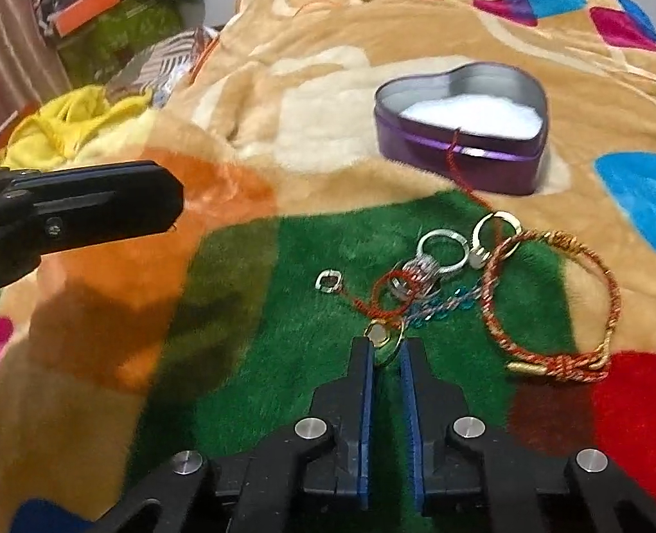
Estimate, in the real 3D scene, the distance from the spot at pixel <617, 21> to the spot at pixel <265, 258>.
67.5 centimeters
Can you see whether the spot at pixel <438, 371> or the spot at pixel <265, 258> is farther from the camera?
the spot at pixel <265, 258>
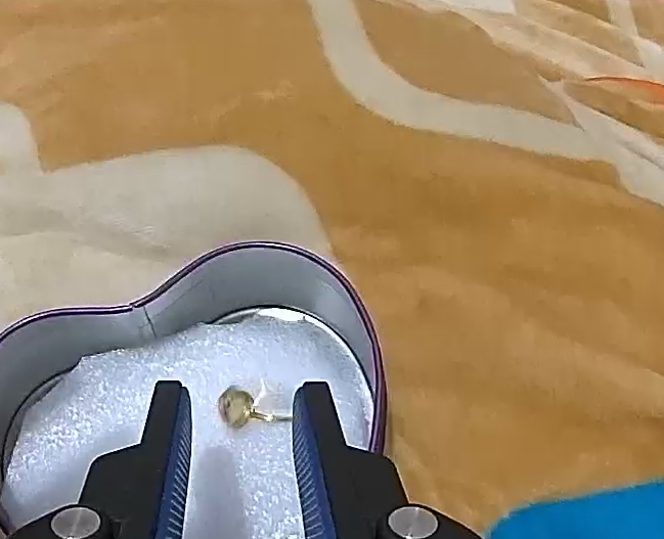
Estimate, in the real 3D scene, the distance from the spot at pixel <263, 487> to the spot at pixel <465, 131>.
14.6 centimeters
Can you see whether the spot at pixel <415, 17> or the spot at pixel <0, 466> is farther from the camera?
the spot at pixel <415, 17>
